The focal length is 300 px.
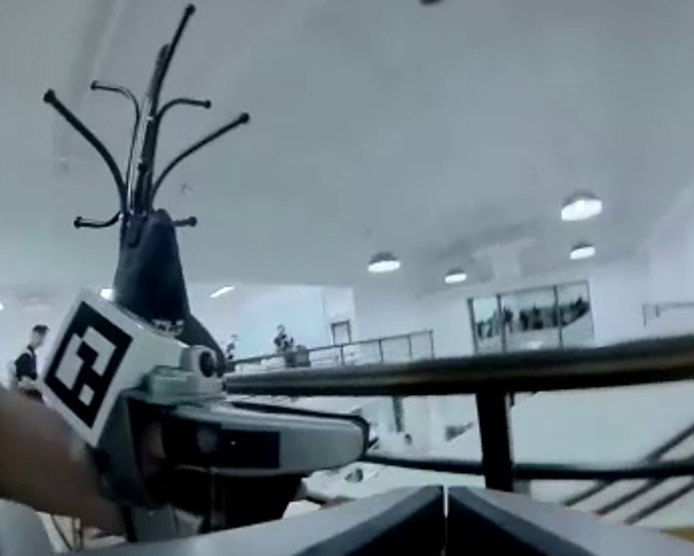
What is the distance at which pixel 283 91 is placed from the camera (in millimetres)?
3108

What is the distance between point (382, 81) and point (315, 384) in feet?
10.49

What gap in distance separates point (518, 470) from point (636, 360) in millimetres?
305

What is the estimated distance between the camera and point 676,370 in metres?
0.27

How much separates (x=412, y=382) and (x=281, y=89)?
3392mm

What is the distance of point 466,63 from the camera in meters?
2.63

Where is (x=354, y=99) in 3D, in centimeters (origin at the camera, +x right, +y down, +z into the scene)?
(-1.0, -192.0, 322.4)

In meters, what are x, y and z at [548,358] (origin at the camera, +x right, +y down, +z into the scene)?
(0.329, 0.126, 0.414)

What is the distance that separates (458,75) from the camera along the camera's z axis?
277.3 centimetres

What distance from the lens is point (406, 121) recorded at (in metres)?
3.46

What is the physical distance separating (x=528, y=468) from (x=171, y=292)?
2.257ft

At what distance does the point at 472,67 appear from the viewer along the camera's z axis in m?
2.65

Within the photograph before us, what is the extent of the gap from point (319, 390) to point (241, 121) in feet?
2.03

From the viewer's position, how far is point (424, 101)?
3162 millimetres

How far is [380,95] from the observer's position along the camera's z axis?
3157 mm

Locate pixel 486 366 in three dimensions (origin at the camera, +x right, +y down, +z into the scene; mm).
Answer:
(245, 155, 485)

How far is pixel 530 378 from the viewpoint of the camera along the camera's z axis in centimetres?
42.8

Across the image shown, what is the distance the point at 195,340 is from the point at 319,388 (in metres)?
0.35
